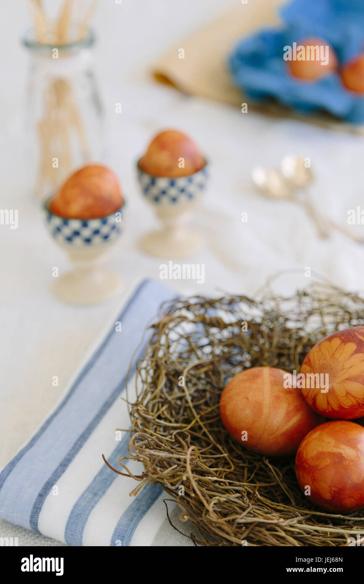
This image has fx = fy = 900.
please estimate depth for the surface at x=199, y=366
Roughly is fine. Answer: 0.46 metres
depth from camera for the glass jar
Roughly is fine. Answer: 0.64 metres
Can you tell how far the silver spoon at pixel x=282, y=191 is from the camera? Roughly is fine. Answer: 0.66 metres
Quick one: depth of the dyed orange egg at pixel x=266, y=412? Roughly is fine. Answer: 0.42 metres
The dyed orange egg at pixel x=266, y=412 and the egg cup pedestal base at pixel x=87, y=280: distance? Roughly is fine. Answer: 0.19 metres
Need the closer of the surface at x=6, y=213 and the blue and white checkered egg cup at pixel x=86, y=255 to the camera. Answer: The blue and white checkered egg cup at pixel x=86, y=255
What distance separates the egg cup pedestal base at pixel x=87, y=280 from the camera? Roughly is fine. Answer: 0.57 metres
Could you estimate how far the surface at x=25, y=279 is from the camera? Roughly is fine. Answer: 0.58 metres
